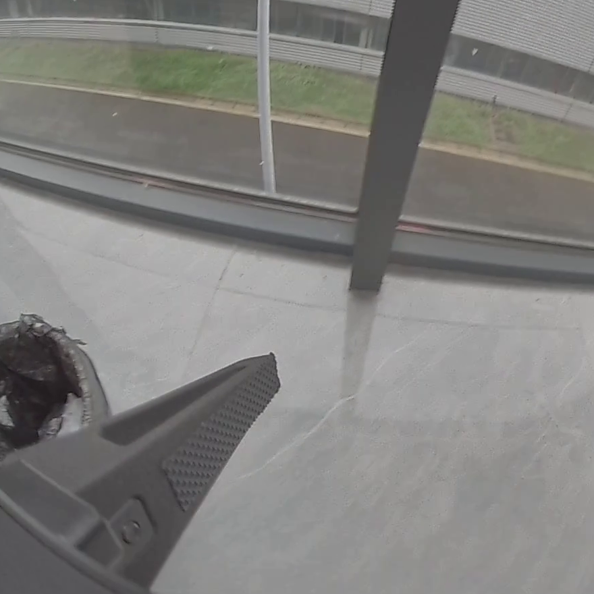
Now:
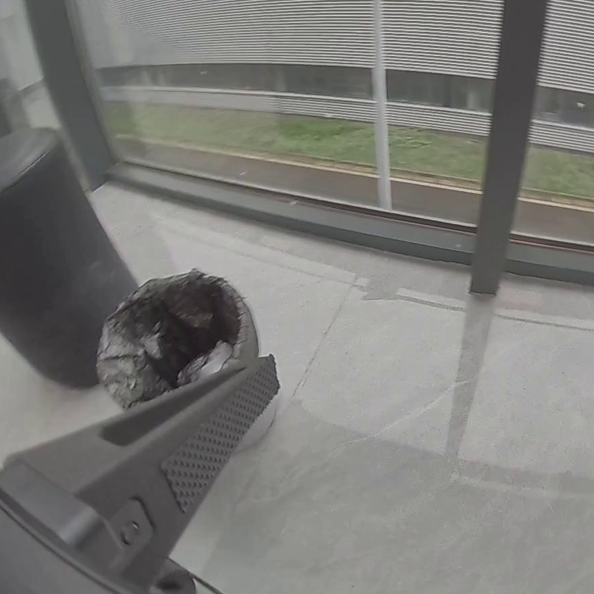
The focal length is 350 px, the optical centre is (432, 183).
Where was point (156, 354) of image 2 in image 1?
[6, 420]
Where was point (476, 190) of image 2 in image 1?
[355, 173]
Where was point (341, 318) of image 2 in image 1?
[208, 332]
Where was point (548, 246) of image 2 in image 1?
[435, 234]
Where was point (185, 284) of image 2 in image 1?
[18, 337]
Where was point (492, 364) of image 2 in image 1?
[377, 374]
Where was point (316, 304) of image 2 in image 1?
[178, 315]
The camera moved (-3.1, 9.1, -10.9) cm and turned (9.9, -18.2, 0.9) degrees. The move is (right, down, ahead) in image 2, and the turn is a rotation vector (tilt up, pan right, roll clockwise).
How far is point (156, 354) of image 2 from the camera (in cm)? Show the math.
In image 1: (6, 420)
Lens distortion: too large to triangulate
Depth by eye ≈ 40.2 cm
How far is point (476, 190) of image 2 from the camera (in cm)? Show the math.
In image 1: (355, 173)
Lens distortion: small
With the camera's turn undone = (355, 173) rotated by (-9.9, 18.2, -0.9) degrees = (468, 234)
Disparity in y = 234 - 190 = 44 px
Pixels from centre = 234 - 183 = 51 px
Depth = (focal length * move down - pixels from centre * move ahead) / disparity = (350 * 9.1 - 51 * (-10.9)) / 44 = (3185 - (-555.9)) / 44 = 3740.9 / 44 = 85.0 cm
